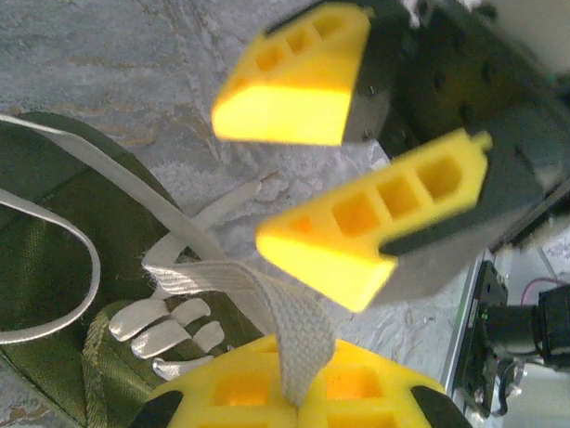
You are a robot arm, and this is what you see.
depth check: the spot at pixel column 461, row 10 beyond the spot at pixel column 367, row 211? -> yes
The spot at pixel column 298, row 180 and the shoe @ column 32, row 278: which one is nearer to the camera? -> shoe @ column 32, row 278
Depth comparison between the spot at pixel column 408, row 103 and the spot at pixel column 306, row 391: which is farther? -> spot at pixel column 408, row 103
